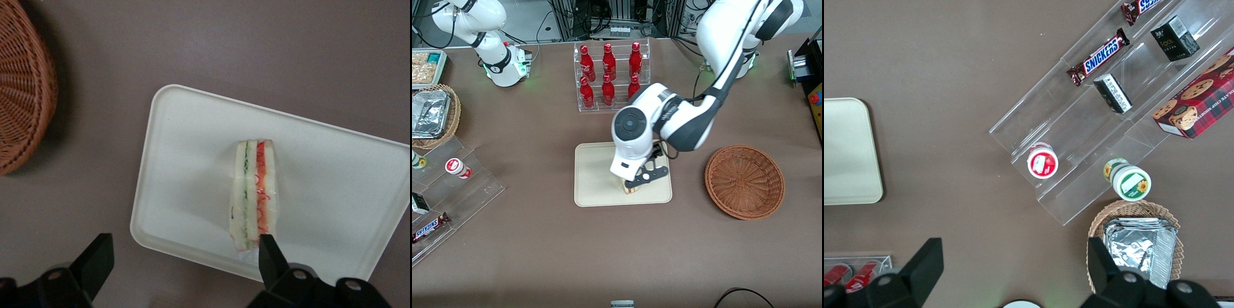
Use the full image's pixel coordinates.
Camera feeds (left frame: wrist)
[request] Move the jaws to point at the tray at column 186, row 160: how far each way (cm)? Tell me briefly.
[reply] Just 1.7 cm to the left and 1.2 cm up.
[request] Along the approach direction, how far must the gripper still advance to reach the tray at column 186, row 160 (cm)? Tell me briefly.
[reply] 21.4 cm or so.
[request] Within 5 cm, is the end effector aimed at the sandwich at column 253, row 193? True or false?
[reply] false
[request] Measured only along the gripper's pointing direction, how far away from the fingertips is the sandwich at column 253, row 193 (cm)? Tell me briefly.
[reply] 14.9 cm along the approach axis.
